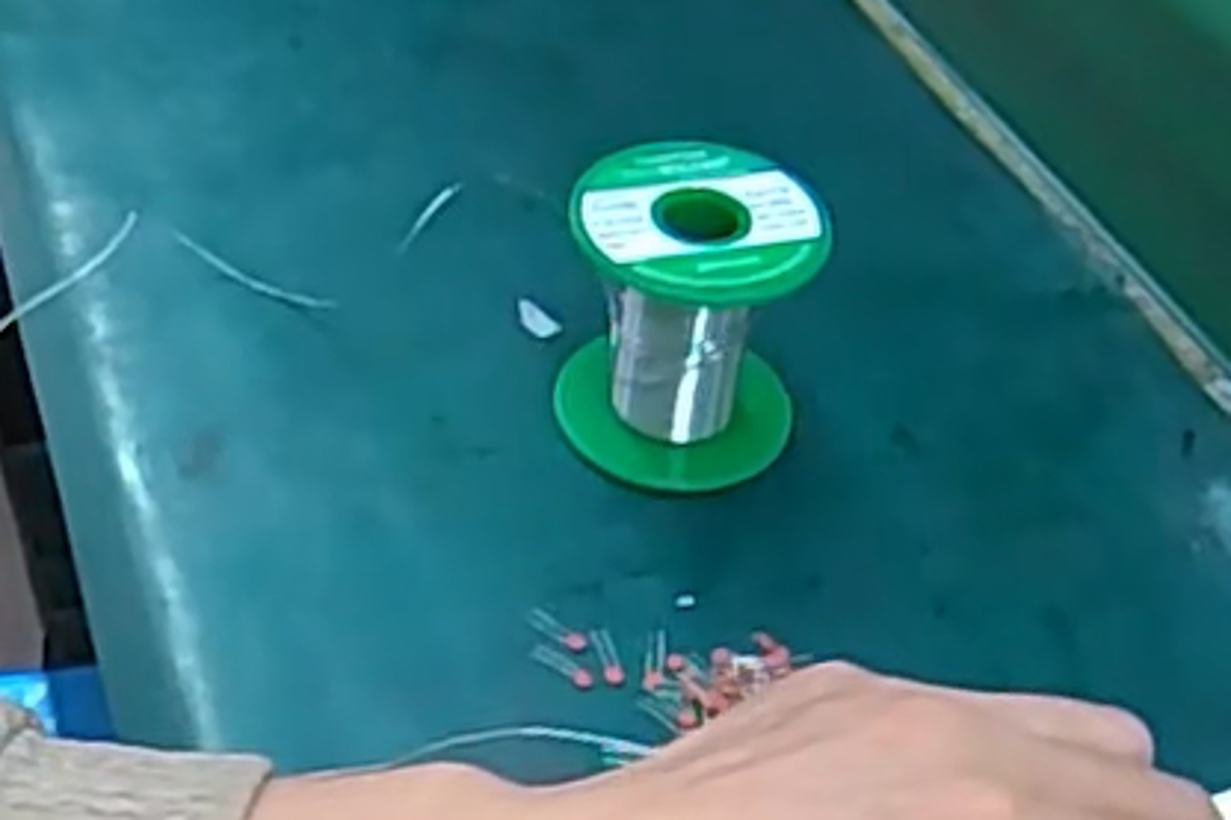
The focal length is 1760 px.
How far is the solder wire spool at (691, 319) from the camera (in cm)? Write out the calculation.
Edges: (691, 141), (691, 496)
Real size ~ 10.0 cm
Apparent size = 496 - 141 = 355 px
Distance from the camera = focal length * real size / apparent size = 1760 * 10.0 / 355 = 49.6 cm
